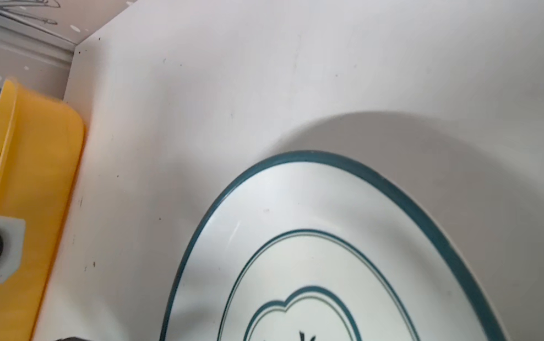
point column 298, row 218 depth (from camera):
149 mm
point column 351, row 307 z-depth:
126 mm
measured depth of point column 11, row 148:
426 mm
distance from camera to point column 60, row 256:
466 mm
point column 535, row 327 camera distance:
89 mm
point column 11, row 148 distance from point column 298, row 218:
392 mm
